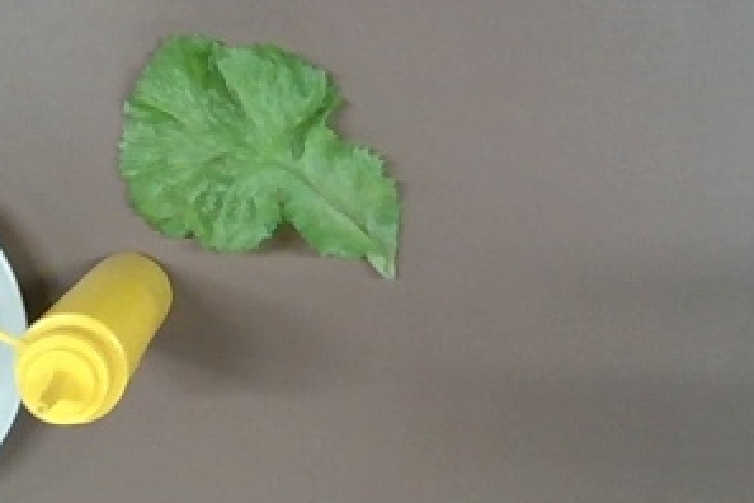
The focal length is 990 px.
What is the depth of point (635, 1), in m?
0.523
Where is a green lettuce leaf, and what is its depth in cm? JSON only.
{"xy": [234, 156], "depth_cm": 53.1}
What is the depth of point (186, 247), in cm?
54.4
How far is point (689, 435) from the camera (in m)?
0.550
